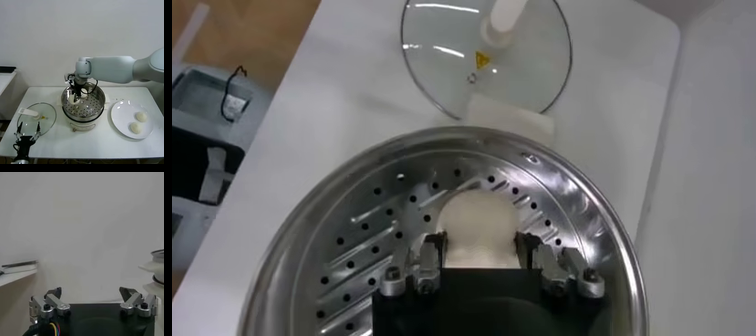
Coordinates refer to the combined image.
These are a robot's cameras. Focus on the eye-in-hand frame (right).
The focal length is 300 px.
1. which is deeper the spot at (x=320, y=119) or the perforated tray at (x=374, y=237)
the spot at (x=320, y=119)
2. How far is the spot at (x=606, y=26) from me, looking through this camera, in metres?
approx. 0.558 metres
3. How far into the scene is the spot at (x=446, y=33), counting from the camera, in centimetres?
approx. 49.0 centimetres
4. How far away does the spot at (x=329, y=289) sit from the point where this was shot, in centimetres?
approx. 26.2 centimetres
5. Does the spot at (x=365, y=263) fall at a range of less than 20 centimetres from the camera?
no
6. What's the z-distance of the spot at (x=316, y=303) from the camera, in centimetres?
approx. 25.8 centimetres
